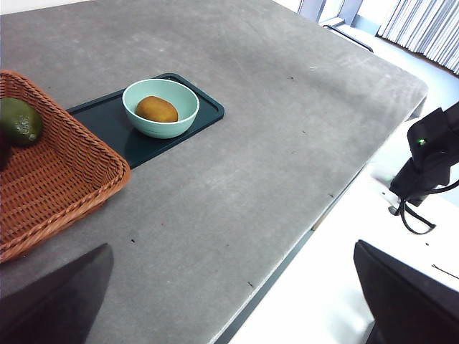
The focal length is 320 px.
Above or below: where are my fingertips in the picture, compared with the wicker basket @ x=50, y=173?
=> Below.
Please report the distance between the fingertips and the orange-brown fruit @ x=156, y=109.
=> 445 mm.
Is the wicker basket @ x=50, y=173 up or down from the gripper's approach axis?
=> Down.
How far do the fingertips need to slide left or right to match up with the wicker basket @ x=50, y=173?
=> Left 252 mm.
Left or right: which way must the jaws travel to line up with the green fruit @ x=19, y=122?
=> Left.
